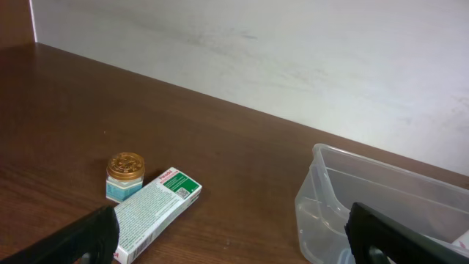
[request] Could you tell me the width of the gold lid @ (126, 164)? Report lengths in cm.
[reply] ~3.7 centimetres
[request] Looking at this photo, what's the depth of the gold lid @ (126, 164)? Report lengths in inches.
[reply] ~10.5 inches
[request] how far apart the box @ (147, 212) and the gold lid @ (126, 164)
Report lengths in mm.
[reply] ~59 millimetres
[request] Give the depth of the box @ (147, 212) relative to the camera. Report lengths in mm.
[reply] ~248 millimetres
